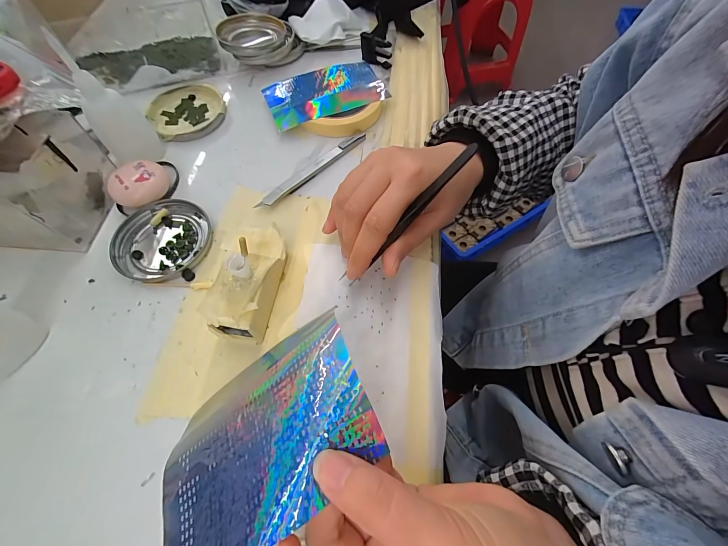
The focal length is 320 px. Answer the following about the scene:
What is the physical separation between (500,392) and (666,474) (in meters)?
0.129

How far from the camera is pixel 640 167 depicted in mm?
176

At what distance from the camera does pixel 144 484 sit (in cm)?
19.8

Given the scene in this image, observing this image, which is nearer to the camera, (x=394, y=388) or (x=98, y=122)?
(x=394, y=388)

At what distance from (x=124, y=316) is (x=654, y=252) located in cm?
35.3

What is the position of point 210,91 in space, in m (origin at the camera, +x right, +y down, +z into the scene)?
(-0.173, -0.204, 0.360)

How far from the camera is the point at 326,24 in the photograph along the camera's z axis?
0.399 m

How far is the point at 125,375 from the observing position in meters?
0.228

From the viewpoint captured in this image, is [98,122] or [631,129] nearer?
[631,129]

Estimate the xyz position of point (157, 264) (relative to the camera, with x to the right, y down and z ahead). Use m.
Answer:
(-0.172, -0.007, 0.266)

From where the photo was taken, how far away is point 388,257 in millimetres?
223

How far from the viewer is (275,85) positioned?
0.356 m

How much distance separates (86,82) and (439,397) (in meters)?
0.368

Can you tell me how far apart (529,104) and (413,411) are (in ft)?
0.882

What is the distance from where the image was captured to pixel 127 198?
279mm

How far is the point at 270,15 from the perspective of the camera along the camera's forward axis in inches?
15.31

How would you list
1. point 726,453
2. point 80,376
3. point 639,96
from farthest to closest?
point 80,376, point 639,96, point 726,453

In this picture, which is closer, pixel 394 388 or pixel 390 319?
pixel 394 388

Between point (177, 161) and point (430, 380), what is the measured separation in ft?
1.038

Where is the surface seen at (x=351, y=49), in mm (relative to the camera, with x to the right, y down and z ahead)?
(-15, -286, 409)

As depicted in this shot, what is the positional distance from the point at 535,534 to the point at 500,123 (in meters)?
0.262

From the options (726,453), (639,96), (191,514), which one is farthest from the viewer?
(639,96)

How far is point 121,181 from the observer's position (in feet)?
0.907
